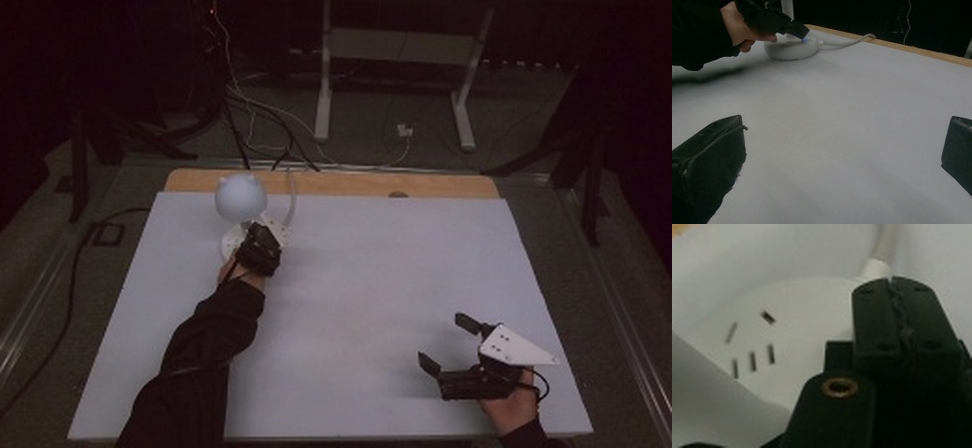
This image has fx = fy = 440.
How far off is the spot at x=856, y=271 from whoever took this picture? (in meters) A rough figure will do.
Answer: About 0.18 m.
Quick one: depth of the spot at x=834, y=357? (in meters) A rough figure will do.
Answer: 0.09 m from the camera.
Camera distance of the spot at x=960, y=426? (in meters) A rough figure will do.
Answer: Close to 0.07 m.
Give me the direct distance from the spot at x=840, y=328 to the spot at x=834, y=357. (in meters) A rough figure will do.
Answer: About 0.04 m, straight-line.
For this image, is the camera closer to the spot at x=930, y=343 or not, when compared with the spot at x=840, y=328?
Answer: Yes.
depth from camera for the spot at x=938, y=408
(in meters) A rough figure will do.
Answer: Estimated at 0.08 m.
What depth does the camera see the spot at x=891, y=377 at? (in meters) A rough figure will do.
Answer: The spot at x=891, y=377 sits about 0.08 m away.
